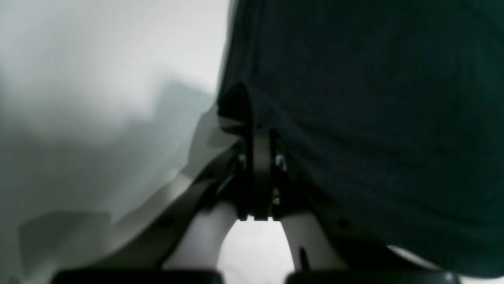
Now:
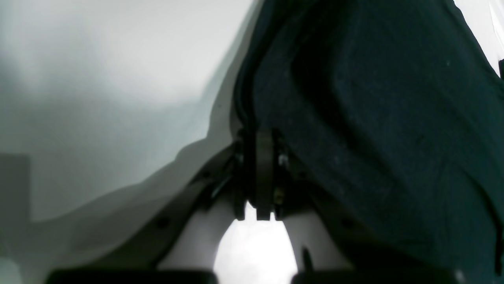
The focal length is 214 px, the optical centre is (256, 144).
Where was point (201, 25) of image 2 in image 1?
out of view
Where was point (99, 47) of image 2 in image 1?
out of view
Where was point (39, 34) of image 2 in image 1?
out of view
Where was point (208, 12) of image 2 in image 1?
out of view
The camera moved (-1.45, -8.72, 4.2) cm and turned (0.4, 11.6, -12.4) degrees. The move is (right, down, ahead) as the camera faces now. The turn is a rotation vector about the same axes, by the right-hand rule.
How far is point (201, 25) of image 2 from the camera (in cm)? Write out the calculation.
Match in image 1: out of view, so can't triangulate
Depth ≈ 12.4 cm
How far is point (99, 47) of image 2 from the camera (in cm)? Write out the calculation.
Match in image 1: out of view, so can't triangulate
Depth ≈ 10.3 cm
